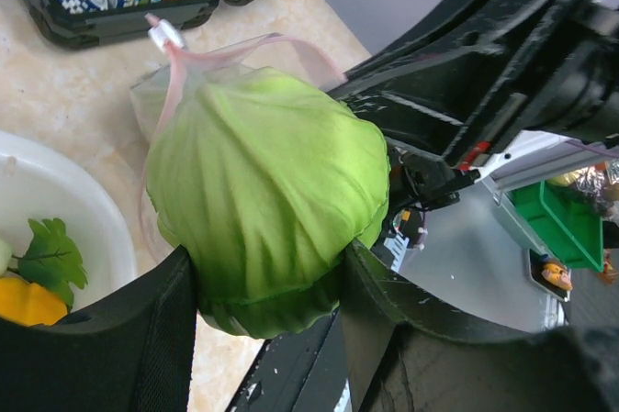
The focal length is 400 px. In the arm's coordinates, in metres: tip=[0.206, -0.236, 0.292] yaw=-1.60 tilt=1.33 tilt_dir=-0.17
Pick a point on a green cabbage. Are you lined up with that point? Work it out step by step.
Green cabbage: at (267, 160)
Where the gripper would land if it went straight down: (272, 243)
Error right in the image ≈ -0.023 m
Error up in the image ≈ 0.012 m
Image right, in the arm's axes = (cos(yaw), sin(yaw)) = (cos(-1.60), sin(-1.60)) = (-0.029, -1.000)
Image up, in the arm's axes = (-sin(yaw), cos(yaw)) = (1.000, -0.029)
Move = error right × image right + error up × image up = -0.023 × (-0.029, -1.000) + 0.012 × (1.000, -0.029) = (0.013, 0.023) m
Target = tip + move = (0.206, -0.236) + (0.013, 0.023) = (0.219, -0.213) m
Length of the move = √(0.013² + 0.023²) = 0.026 m
Lined up (within 0.02 m)? 0.026 ≥ 0.02, so no
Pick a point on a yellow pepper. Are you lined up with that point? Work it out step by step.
Yellow pepper: at (16, 299)
Where the gripper would land if it went straight down: (272, 243)
Error right in the image ≈ -0.082 m
Error up in the image ≈ 0.000 m
Image right, in the arm's axes = (cos(yaw), sin(yaw)) = (cos(-1.60), sin(-1.60)) = (-0.029, -1.000)
Image up, in the arm's axes = (-sin(yaw), cos(yaw)) = (1.000, -0.029)
Move = error right × image right + error up × image up = -0.082 × (-0.029, -1.000) + 0.000 × (1.000, -0.029) = (0.002, 0.082) m
Target = tip + move = (0.206, -0.236) + (0.002, 0.082) = (0.208, -0.154) m
Length of the move = √(0.002² + 0.082²) = 0.082 m
Lined up (within 0.02 m)? 0.082 ≥ 0.02, so no
